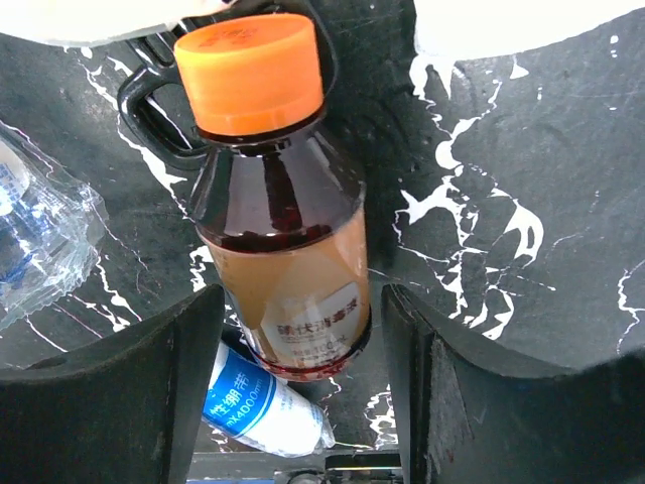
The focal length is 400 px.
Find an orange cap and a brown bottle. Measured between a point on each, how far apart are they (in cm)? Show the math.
Orange cap: pixel (249, 70), depth ≈ 7.5 cm
Brown bottle: pixel (278, 196), depth ≈ 9.0 cm
Difference across the image ≈ 2.2 cm
Depth difference = 9.0 − 7.5 = 1.5 cm
Total distance = √(difference across the image² + depth difference²) = √(2.2² + 1.5²) = 2.7 cm
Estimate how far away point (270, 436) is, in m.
0.193
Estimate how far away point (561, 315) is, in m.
0.169
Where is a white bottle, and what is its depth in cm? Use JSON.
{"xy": [249, 403], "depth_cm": 18.3}
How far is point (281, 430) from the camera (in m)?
0.195
